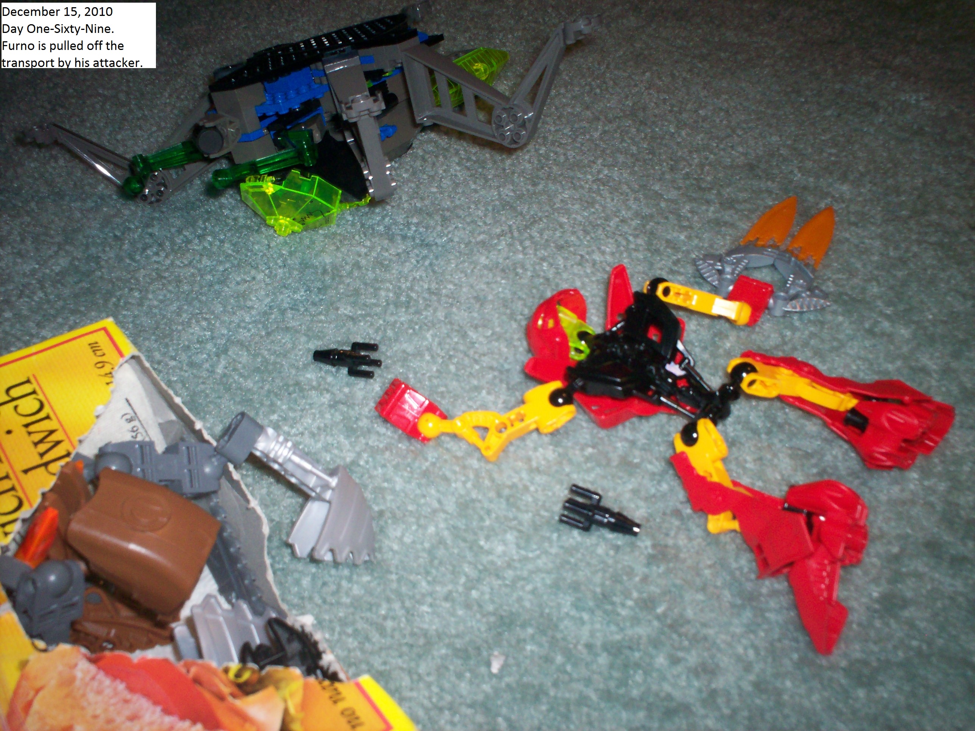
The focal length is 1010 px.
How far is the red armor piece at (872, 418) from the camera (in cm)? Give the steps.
Endpoints: (742, 354), (934, 448)
Physical span ≈ 7.9 cm
Span in pixels = √((934 - 742)² + (448 - 354)²) = 214 px
Distance = focal length × physical span / span in pixels = 1010 × 7.9 / 214 = 37.3 cm
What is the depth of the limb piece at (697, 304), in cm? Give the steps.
Endpoints: (645, 283), (750, 316)
Physical span ≈ 4.7 cm
Span in pixels = √((750 - 645)² + (316 - 283)²) = 110 px
Distance = focal length × physical span / span in pixels = 1010 × 4.7 / 110 = 43.2 cm
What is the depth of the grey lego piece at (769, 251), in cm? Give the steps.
Endpoints: (695, 258), (822, 257)
Physical span ≈ 5.7 cm
Span in pixels = √((822 - 695)² + (258 - 257)²) = 127 px
Distance = focal length × physical span / span in pixels = 1010 × 5.7 / 127 = 45.3 cm
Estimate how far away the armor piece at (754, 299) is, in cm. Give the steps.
Endpoints: (768, 282), (746, 324)
Physical span ≈ 2.0 cm
Span in pixels = √((768 - 746)² + (324 - 282)²) = 47 px
Distance = focal length × physical span / span in pixels = 1010 × 2.0 / 47 = 43.0 cm
